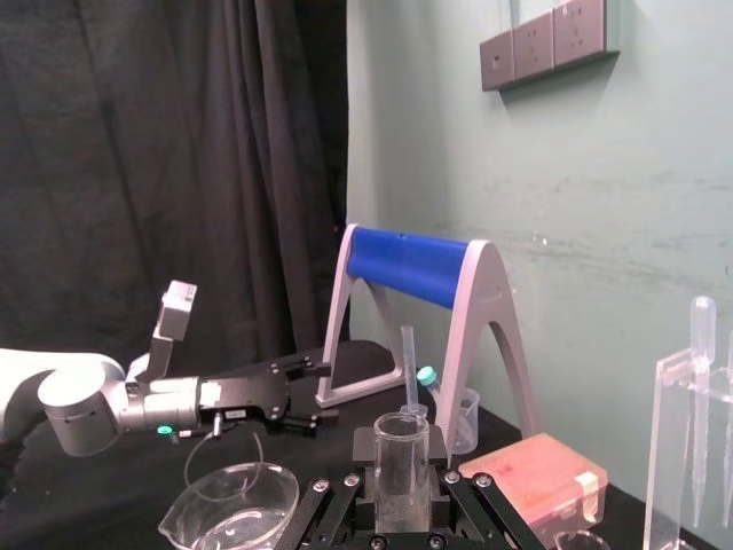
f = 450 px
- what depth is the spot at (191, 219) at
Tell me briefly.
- 1242 mm.
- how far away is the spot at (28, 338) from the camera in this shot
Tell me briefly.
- The camera is 1201 mm from the spot at (28, 338).
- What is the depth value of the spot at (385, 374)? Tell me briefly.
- About 801 mm.
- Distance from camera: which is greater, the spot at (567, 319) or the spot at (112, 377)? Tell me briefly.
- I think the spot at (567, 319).
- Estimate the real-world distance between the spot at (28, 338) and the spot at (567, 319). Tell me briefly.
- Close to 1340 mm.
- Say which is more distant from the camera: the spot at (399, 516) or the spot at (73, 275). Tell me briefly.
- I think the spot at (73, 275).
